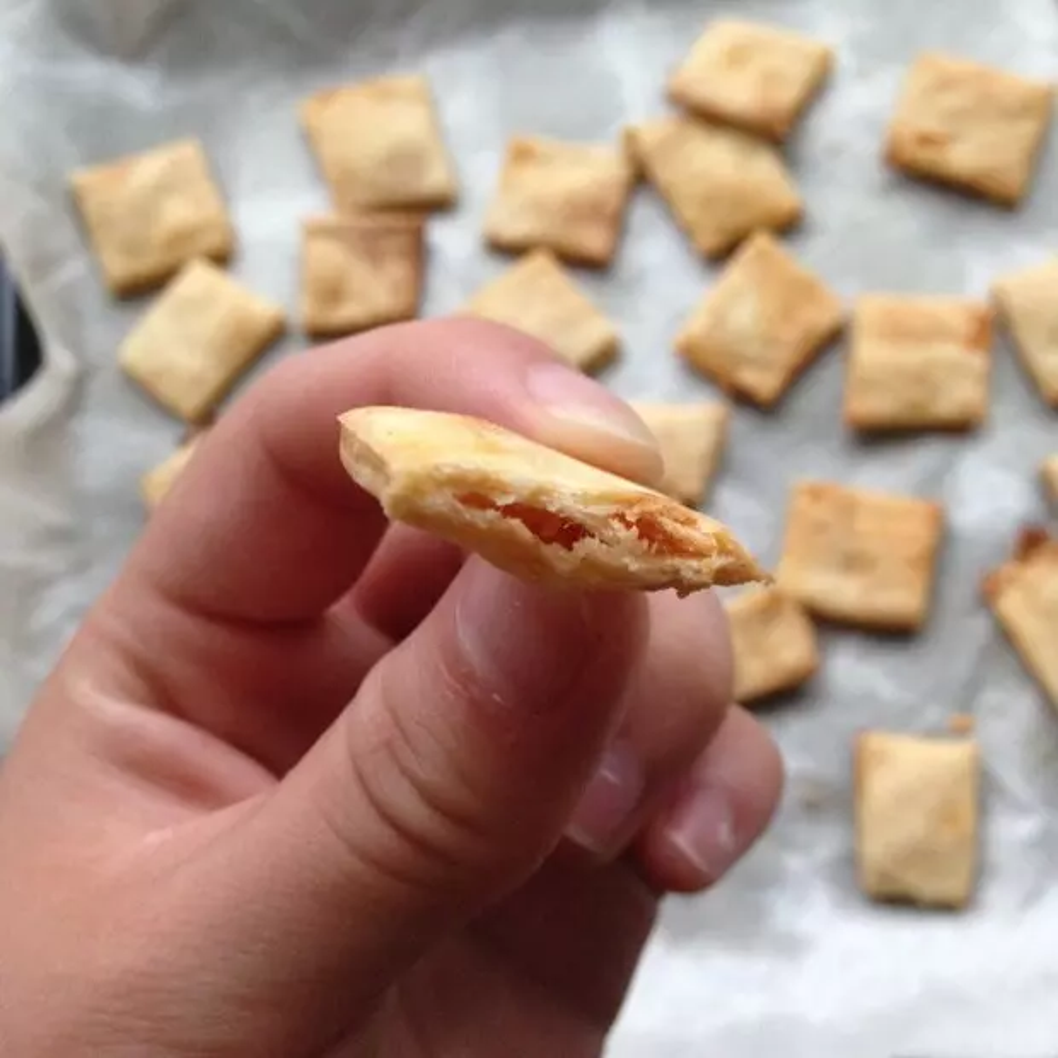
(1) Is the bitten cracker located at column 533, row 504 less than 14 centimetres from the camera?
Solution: no
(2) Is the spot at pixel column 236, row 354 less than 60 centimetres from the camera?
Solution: yes
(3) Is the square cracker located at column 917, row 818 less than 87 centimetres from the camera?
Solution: yes
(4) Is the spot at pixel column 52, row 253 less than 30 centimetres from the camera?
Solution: no
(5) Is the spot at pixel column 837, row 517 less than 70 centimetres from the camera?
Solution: yes
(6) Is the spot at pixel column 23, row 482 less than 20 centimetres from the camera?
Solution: no
